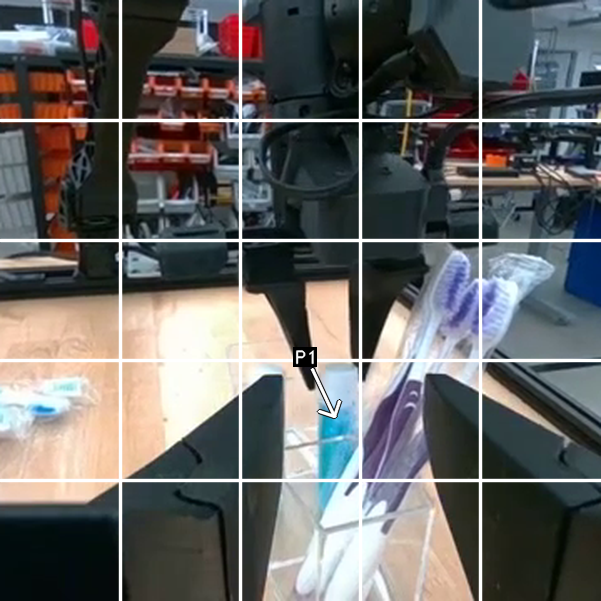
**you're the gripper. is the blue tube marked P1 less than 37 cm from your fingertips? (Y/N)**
Y

